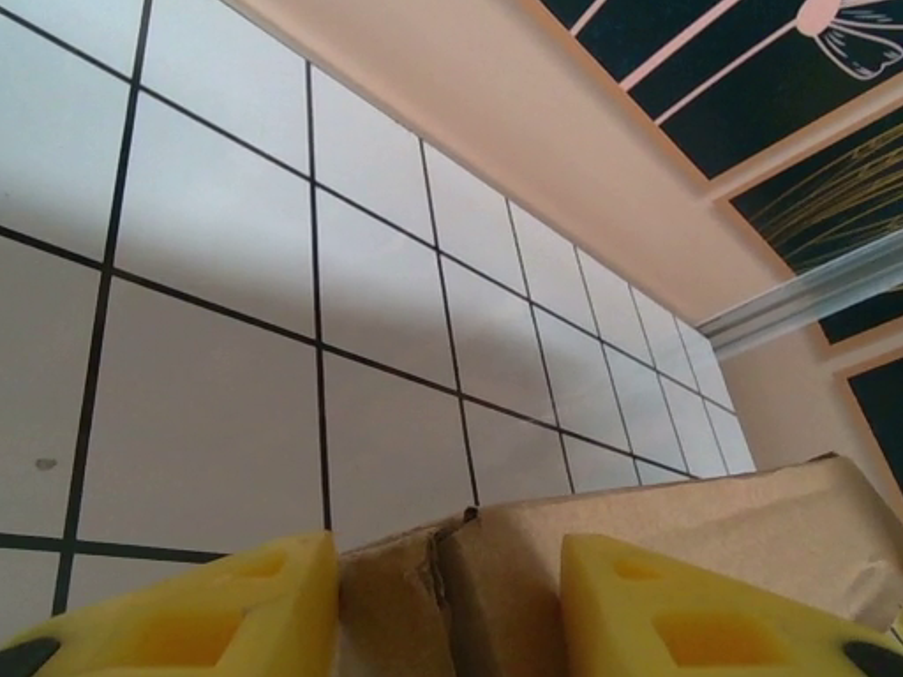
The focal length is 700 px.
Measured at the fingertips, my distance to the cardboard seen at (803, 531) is 142 millimeters.
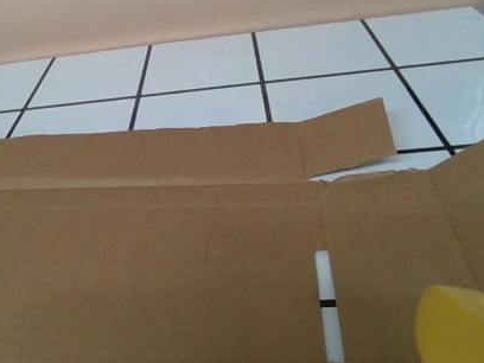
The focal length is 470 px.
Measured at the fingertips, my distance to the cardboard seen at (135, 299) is 140 millimeters.
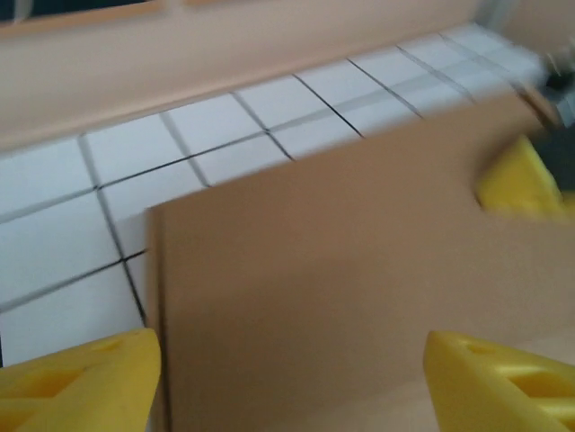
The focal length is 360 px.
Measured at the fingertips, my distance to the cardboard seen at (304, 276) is 115 millimeters.
